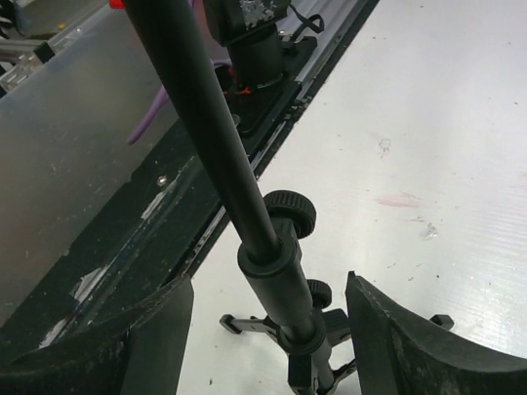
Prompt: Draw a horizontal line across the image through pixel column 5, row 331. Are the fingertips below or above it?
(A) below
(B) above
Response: B

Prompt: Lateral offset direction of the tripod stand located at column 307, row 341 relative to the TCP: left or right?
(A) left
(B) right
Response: B

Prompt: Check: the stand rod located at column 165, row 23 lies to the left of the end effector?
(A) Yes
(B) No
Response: A

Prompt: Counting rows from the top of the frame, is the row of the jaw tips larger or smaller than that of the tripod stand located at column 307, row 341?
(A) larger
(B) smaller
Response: B

